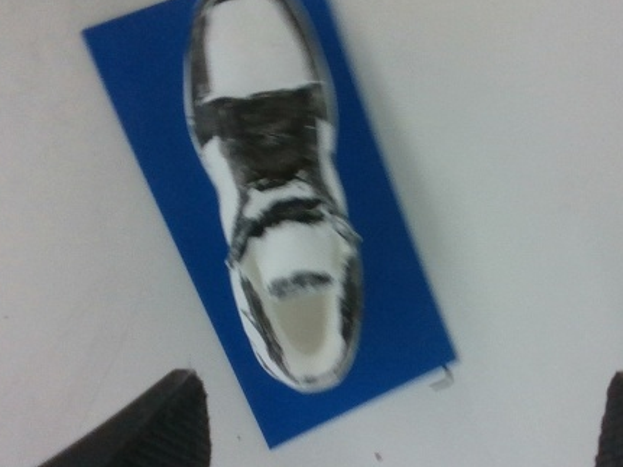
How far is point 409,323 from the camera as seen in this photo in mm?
293

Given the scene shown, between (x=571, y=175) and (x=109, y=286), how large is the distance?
0.689 feet

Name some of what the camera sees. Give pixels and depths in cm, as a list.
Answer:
- mat [392, 258]: 29.0 cm
- shoe [273, 200]: 21.3 cm

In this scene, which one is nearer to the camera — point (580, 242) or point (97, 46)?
point (97, 46)

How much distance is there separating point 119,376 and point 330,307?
11.7 centimetres

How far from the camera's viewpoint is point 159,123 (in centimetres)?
27.4

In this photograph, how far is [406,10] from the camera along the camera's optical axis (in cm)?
28.2

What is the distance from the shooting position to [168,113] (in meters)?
0.274

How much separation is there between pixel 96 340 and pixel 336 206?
126 mm

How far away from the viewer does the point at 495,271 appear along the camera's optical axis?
0.968ft

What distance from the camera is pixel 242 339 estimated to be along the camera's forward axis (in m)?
0.284

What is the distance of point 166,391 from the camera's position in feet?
0.350

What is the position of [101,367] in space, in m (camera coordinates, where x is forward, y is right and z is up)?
(0.281, -0.087, -0.056)

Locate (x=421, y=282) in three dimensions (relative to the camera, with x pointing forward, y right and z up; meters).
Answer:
(0.292, 0.050, -0.022)

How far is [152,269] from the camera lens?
27.9 cm

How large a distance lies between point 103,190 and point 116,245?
0.075 feet
